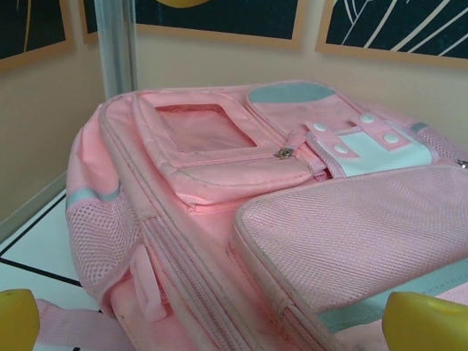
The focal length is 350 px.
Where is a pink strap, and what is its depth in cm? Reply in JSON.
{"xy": [89, 330], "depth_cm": 22.0}
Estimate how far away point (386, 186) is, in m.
0.243
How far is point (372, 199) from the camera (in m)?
0.227
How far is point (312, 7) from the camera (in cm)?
41.1
